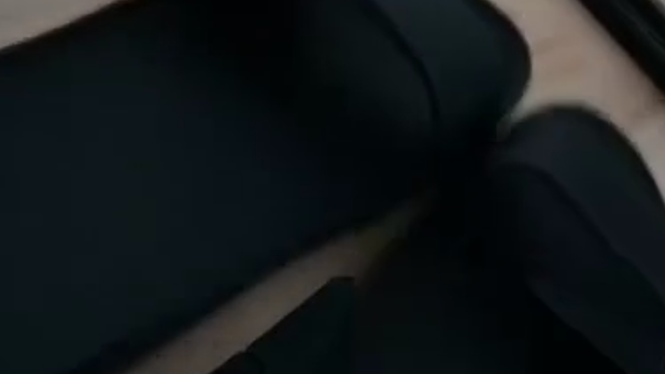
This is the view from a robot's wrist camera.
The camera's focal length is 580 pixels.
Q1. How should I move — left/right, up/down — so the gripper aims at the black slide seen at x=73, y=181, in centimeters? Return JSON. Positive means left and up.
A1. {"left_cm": 9.4, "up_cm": 1.1}

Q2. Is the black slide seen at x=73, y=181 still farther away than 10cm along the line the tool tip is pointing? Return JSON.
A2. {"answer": false}

